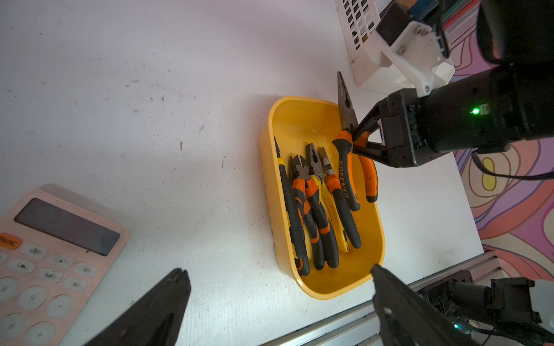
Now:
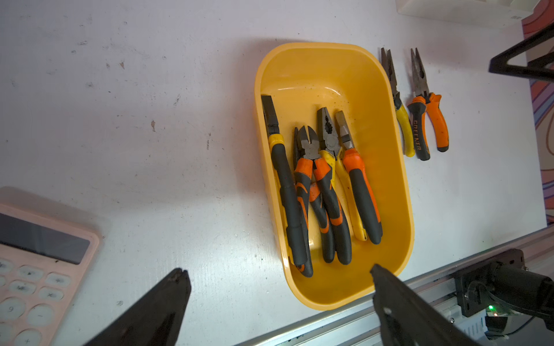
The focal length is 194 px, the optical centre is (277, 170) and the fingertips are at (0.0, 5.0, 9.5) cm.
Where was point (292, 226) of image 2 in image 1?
[293, 226]
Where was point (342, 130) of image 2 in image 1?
[324, 160]
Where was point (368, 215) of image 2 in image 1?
[350, 225]
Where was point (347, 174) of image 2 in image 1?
[330, 194]
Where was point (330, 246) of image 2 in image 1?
[320, 254]
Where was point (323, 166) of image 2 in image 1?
[312, 185]
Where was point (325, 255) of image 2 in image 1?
[316, 263]
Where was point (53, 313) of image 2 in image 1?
[72, 305]
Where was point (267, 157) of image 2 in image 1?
[277, 171]
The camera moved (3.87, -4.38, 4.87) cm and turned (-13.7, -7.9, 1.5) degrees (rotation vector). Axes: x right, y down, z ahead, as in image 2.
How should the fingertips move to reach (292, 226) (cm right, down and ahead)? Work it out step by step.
Same point in image 1: (293, 226)
Lens distortion: small
Without the rotation = (293, 226) rotated by (13.7, 7.9, -1.5) degrees = (320, 178)
Disparity in y = 178 − 226 = -48 px
Pixels from centre = 178 − 170 = 8 px
Depth = (focal length × move down − pixels from centre × move ahead) ÷ disparity = (194 × (-4.38) − 8 × 4.87) ÷ (-48) = (-849.72 − 38.96) ÷ (-48) = -888.68 ÷ (-48) = 18.5 cm
Right of the camera ≈ 1.4 cm
Down from the camera ≈ 5.0 cm
From the fingertips = (right, down, depth) − fingertips = (1.4, 5.0, 18.5) − (0.0, 5.0, 9.5) = (1.4, 0.0, 9.0) cm
Would the fingertips close on that exact spot? no
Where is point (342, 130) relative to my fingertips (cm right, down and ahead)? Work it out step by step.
Same point in image 1: (324, 160)
Lens distortion: small, but non-square pixels can throw off triangulation
Depth by eye ≈ 25.5 cm
Right of the camera ≈ 8.5 cm
Down from the camera ≈ -4.9 cm
From the fingertips = (right, down, depth) − fingertips = (8.5, -4.9, 25.5) − (0.0, 5.0, 9.5) = (8.5, -9.9, 16.0) cm
Would the fingertips close on that exact spot? no
